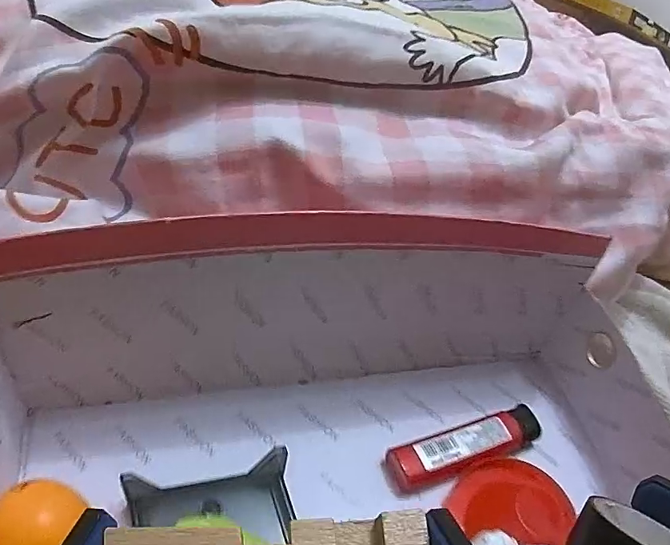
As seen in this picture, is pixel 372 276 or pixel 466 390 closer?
pixel 372 276

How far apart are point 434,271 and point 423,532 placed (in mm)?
119

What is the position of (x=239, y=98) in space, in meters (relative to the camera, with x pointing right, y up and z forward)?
(-0.041, 0.082, 0.214)

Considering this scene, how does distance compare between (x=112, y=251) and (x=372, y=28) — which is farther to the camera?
(x=372, y=28)

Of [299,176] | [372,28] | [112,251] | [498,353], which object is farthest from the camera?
[498,353]

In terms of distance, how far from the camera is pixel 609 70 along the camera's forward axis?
38.1 centimetres

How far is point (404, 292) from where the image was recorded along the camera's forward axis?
0.20m

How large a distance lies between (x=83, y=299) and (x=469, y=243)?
149 mm

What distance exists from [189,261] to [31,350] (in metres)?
0.07

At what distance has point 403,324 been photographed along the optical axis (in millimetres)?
219

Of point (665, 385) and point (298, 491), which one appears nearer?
point (298, 491)

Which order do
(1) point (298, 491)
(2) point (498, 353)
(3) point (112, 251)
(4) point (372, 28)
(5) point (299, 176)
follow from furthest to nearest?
(2) point (498, 353)
(4) point (372, 28)
(5) point (299, 176)
(1) point (298, 491)
(3) point (112, 251)

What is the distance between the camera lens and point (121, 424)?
18.4cm

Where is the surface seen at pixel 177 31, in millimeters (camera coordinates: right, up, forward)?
(-63, 109, 190)

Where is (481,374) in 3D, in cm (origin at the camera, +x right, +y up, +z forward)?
(7.9, -5.1, 25.1)

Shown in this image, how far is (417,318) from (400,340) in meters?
0.01

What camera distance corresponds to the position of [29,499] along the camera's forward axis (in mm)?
116

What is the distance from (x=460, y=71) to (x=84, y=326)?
216 mm

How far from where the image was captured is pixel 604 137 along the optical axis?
0.26 m

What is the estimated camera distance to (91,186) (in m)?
0.20

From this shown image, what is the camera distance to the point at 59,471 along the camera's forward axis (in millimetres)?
160

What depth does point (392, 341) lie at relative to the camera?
0.22 m

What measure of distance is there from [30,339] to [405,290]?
0.15m
